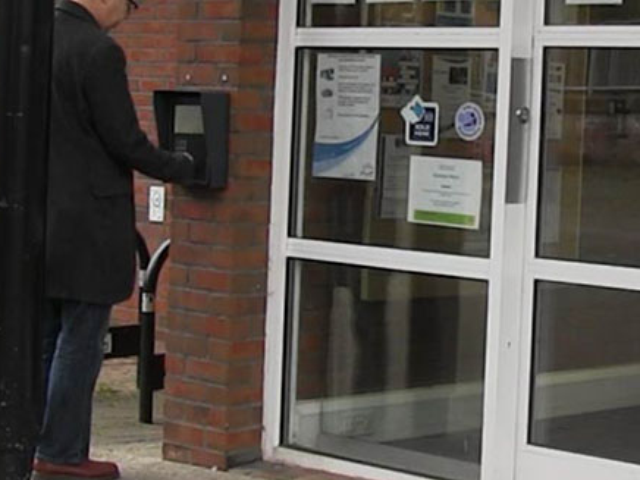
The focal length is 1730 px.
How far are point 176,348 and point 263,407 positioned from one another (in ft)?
1.46

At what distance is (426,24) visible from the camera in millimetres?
6844

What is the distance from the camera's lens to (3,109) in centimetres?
642

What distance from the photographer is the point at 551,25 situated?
6.46 meters

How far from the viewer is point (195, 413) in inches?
284

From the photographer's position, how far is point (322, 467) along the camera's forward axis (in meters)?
7.18

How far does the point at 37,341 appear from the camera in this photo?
6.57 m

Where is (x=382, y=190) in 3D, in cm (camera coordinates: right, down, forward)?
(25, -20, 701)

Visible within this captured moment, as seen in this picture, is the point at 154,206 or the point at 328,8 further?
the point at 154,206

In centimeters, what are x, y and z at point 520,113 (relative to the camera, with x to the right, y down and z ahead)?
(75, -47, 648)

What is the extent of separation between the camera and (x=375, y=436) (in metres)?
7.12

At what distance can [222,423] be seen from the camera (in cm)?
713

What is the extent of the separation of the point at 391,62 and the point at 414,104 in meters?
0.21

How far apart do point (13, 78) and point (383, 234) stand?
1.61 m

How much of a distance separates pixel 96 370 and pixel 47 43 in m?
1.34

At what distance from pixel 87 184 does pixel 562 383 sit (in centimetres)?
199

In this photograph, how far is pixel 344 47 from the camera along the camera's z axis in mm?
7084

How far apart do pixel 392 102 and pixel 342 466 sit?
59.4 inches

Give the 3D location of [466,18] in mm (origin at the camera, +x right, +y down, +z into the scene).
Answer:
(563, -854, 6699)

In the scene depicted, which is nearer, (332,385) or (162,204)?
(332,385)

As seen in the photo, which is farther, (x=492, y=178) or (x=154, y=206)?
(x=154, y=206)
